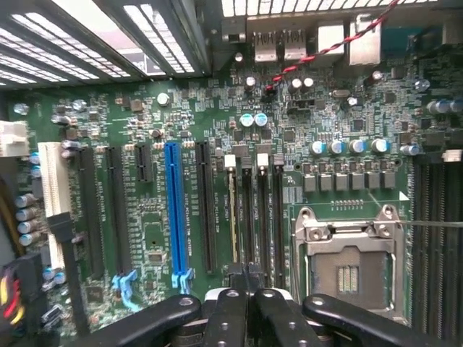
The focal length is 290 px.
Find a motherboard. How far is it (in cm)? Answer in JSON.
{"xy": [184, 178], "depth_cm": 19.6}
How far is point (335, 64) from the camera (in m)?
0.176
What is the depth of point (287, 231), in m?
0.196
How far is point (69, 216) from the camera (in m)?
0.186
